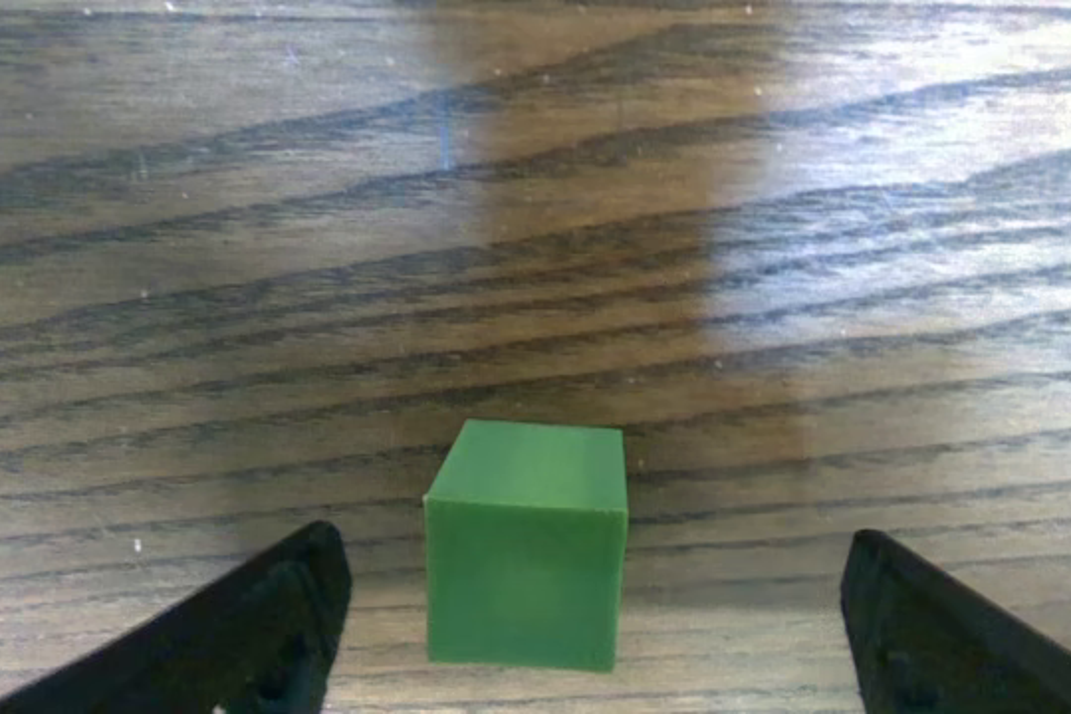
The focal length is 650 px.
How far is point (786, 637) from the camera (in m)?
0.120
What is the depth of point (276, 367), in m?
0.105
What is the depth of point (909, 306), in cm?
10.1
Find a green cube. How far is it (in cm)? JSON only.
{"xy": [526, 546], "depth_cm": 8.1}
